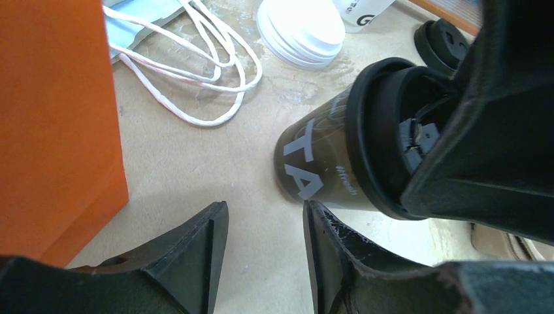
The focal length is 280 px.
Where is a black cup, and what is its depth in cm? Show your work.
Location: (328, 173)
Edge pixels: (341, 207), (377, 62)
Size in pixels = √((377 - 341)² + (207 - 62)²) = 149 px
True size ≈ 8.3 cm
Depth = focal length · true size / size in pixels = 280 · 8.3 / 149 = 15.6 cm
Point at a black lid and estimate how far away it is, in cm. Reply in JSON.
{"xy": [441, 42], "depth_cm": 36.7}
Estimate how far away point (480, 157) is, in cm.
8.9
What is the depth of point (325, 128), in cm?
15.5
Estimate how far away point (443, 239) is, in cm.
27.9
